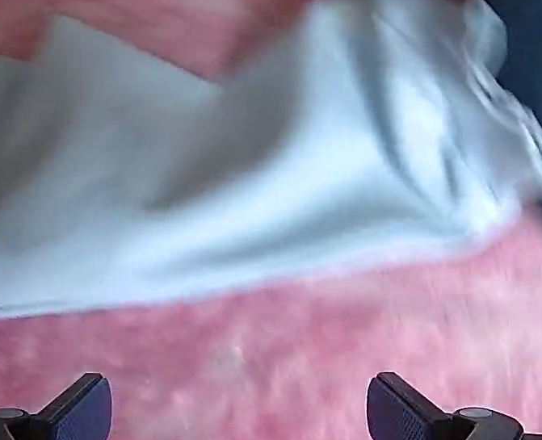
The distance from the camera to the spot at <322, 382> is 0.284 metres.
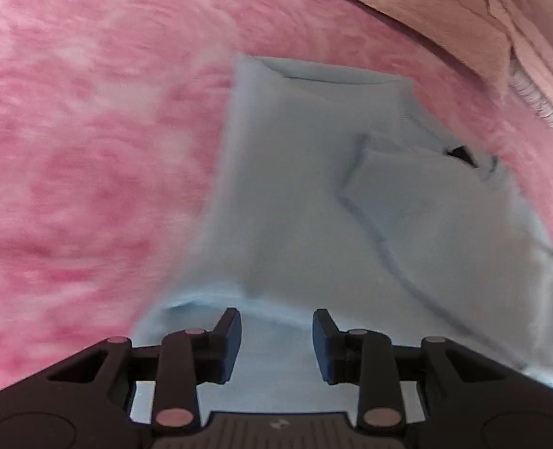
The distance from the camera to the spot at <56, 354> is 0.148 metres.
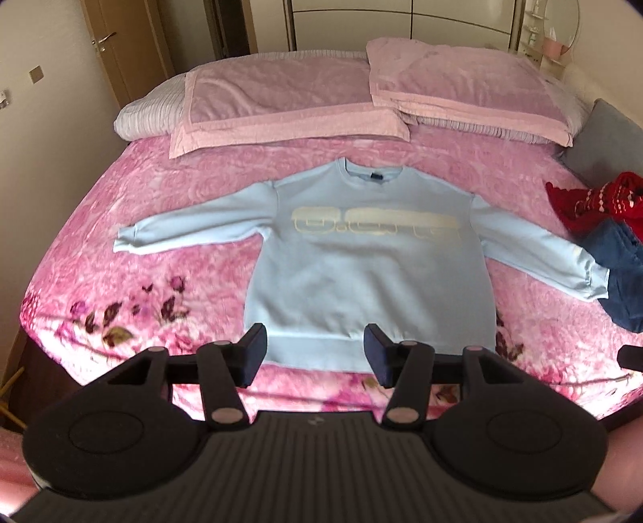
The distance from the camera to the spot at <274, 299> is 0.526 metres.
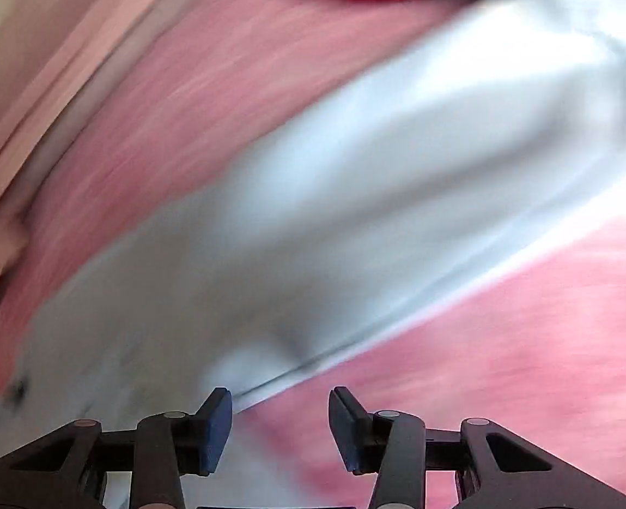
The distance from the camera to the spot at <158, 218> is 0.326 metres.
